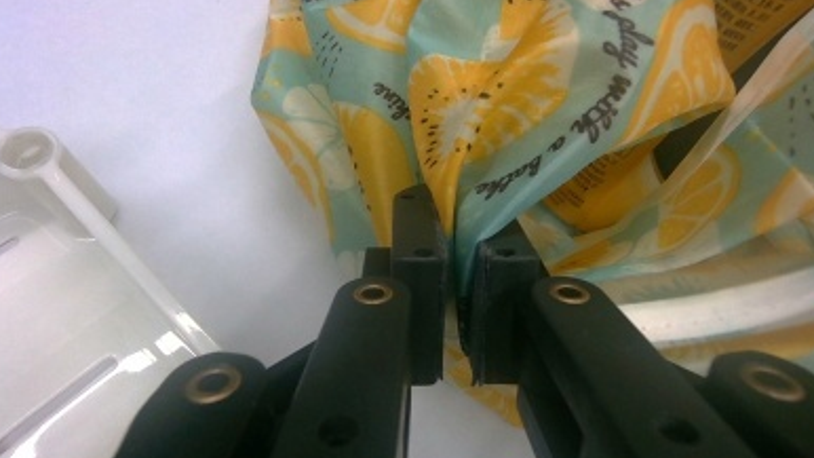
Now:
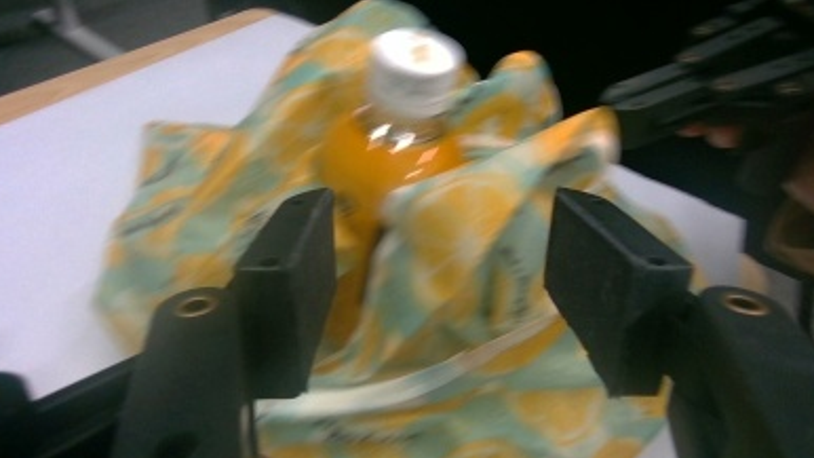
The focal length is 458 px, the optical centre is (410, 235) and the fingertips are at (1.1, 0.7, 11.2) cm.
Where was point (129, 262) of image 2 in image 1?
[306, 47]
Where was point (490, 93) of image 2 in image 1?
out of view
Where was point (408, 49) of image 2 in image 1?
out of view
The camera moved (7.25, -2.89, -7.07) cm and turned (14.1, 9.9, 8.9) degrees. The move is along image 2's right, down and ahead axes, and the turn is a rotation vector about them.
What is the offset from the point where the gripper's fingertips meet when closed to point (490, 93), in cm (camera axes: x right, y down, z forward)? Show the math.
Match in image 1: out of view, so can't triangulate
Depth ≈ 23.9 cm
Right of the camera = (x - centre x) · depth / focal length = (490 - 410) · 23.9 / 458 = 4.2 cm
Down from the camera = (y - centre y) · depth / focal length = (93 - 235) · 23.9 / 458 = -7.4 cm
From the fingertips = (right, down, depth) - fingertips = (4.2, -7.4, 23.9) - (1.1, 0.7, 11.2) = (3.1, -8.1, 12.7) cm
Between the fingers? no
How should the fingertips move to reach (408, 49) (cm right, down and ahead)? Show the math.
Match in image 1: out of view, so can't triangulate
Depth ≈ 15.1 cm
Right of the camera = (x - centre x) · depth / focal length = (408 - 410) · 15.1 / 458 = -0.1 cm
Down from the camera = (y - centre y) · depth / focal length = (49 - 235) · 15.1 / 458 = -6.1 cm
From the fingertips = (right, down, depth) - fingertips = (-0.1, -6.1, 15.1) - (1.1, 0.7, 11.2) = (-1.2, -6.8, 3.9) cm
Between the fingers? no
